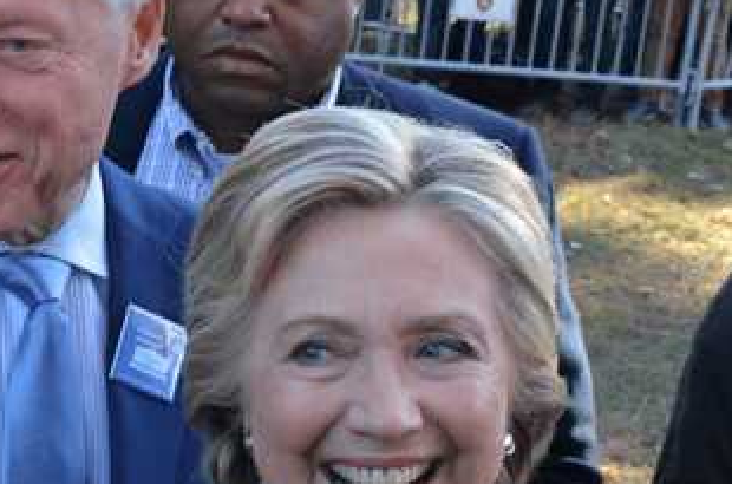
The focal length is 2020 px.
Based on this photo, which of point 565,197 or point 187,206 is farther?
point 565,197

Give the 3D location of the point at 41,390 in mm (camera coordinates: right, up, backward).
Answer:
(-374, -171, -2310)

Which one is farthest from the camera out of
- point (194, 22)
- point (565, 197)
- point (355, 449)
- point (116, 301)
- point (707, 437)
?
point (565, 197)

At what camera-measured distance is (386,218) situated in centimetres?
212

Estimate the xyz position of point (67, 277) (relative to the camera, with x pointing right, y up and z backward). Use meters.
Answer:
(-0.36, -0.04, -2.42)

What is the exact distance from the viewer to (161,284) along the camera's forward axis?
2.48 metres

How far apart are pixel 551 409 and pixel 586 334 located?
6975 millimetres

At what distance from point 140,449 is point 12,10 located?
528 mm

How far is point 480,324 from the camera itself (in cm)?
213

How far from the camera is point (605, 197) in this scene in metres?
11.5

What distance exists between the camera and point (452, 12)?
1291cm

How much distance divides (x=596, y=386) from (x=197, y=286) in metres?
6.43

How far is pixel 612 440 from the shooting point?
8011 millimetres

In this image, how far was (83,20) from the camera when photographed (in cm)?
233

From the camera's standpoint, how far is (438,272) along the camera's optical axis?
211cm

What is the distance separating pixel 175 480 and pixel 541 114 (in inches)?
428

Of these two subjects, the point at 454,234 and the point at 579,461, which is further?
the point at 579,461

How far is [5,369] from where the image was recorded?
7.67ft

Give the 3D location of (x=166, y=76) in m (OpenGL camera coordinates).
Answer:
(-0.38, 0.31, -3.83)

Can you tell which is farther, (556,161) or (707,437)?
(556,161)

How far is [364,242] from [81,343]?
1.51 ft

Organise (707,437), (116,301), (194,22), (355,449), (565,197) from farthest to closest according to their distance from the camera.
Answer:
(565,197)
(194,22)
(707,437)
(116,301)
(355,449)

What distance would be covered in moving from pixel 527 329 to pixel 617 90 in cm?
1132
